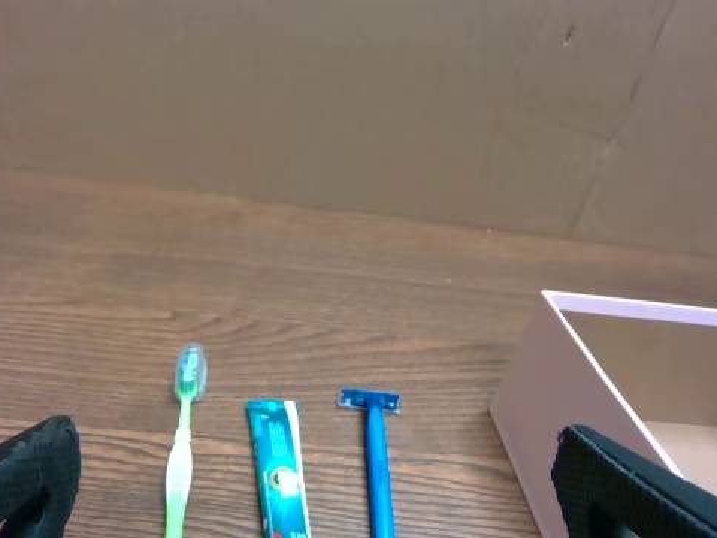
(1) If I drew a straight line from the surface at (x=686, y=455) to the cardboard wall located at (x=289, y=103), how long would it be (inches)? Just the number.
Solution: 19.0
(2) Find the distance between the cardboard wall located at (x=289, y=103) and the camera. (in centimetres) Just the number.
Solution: 54.5
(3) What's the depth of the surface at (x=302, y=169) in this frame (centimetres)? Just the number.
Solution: 58.7
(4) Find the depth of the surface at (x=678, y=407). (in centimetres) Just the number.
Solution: 37.0
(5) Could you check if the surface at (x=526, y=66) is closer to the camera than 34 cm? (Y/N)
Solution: N.
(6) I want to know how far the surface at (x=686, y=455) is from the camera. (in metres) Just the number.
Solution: 0.355
